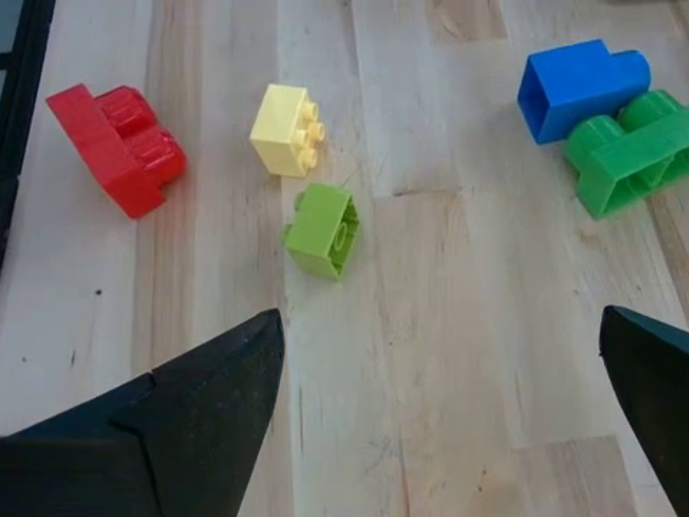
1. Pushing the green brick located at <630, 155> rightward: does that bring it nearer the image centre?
no
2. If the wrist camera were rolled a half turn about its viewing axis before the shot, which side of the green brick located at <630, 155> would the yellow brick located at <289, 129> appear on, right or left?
right
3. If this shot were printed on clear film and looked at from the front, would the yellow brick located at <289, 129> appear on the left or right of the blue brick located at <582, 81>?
left
